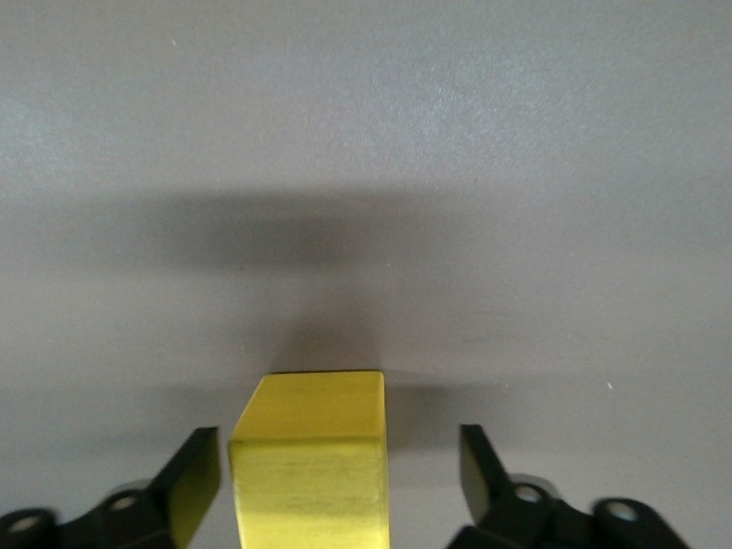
From the camera's viewpoint, the closer of the yellow block near (315, 459) and the spot at (312, 312) is the yellow block near (315, 459).
The segment joining the spot at (614, 97) and the yellow block near (315, 459) has a length of 158 mm.
The distance from the camera to the spot at (255, 24) is 152 mm.
The segment joining the spot at (65, 110) and the spot at (312, 312) has a length of 117 mm.
The depth of the spot at (614, 97) is 153 mm.
The spot at (86, 157) lies at roughly 164 mm from the camera.
The distance between the lens and the spot at (65, 110) is 160 mm.
